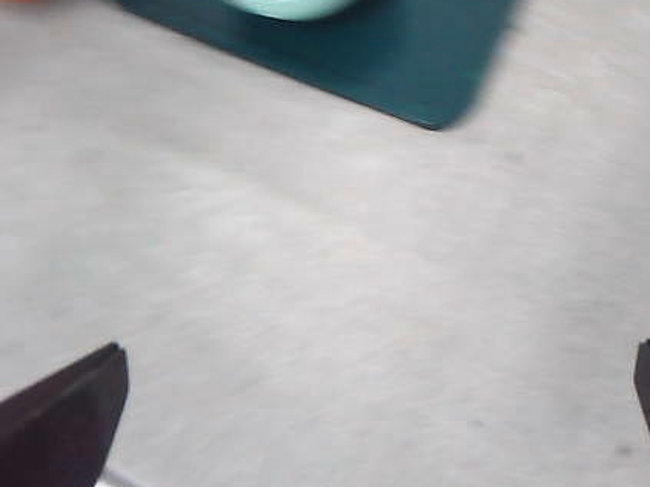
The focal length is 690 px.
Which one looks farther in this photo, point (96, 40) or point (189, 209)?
point (96, 40)

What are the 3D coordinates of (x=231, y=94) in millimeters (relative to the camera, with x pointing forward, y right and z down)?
(435, -59, -93)

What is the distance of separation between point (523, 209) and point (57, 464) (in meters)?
0.321

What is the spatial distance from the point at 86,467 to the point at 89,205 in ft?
1.100

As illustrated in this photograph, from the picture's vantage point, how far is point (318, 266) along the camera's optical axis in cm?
39.6

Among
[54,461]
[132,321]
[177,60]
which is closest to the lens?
[54,461]

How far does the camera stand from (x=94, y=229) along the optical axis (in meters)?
0.424

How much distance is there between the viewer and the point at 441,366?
0.370 meters

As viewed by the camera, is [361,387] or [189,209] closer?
[361,387]

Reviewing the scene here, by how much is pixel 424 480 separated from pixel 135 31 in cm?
32.7

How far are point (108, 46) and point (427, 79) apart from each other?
210 millimetres

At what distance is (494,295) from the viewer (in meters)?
0.375

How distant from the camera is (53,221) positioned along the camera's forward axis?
43.0 centimetres

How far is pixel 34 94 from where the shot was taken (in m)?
0.456

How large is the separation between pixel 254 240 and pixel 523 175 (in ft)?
0.525

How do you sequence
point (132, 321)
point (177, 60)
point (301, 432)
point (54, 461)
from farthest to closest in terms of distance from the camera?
1. point (177, 60)
2. point (132, 321)
3. point (301, 432)
4. point (54, 461)

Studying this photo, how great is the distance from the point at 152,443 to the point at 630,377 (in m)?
0.252

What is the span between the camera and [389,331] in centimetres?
37.9

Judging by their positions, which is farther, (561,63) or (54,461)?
(561,63)

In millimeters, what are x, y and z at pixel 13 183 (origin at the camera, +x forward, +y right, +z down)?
(441, -190, -37)

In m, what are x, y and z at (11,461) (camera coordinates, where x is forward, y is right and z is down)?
(0.096, -0.040, 0.028)

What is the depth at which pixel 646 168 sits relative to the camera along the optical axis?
0.380 m

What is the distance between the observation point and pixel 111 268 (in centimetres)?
41.5
